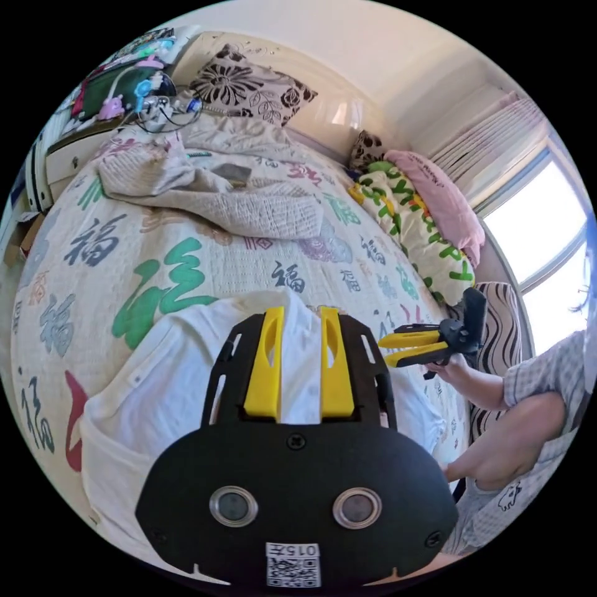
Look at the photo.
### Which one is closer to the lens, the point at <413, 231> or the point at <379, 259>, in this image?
The point at <379, 259> is the nearer one.

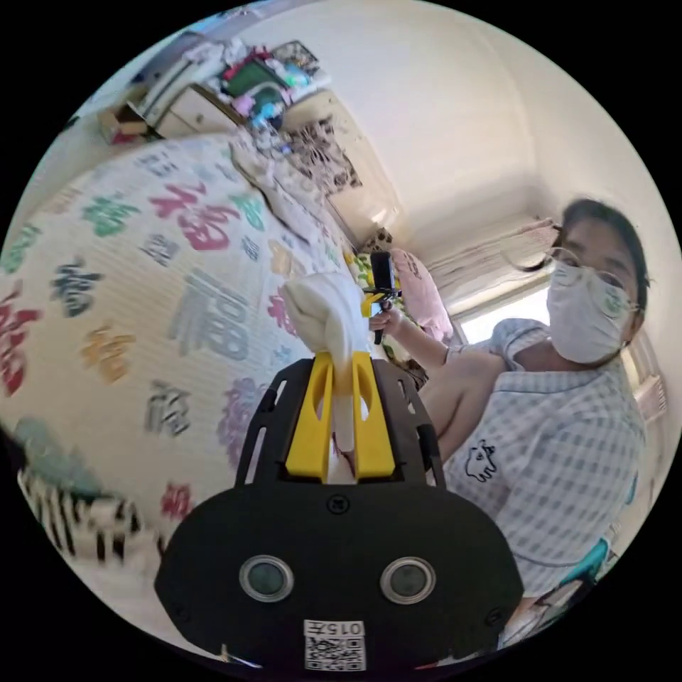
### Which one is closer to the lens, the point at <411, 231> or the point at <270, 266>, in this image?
The point at <270, 266> is the nearer one.

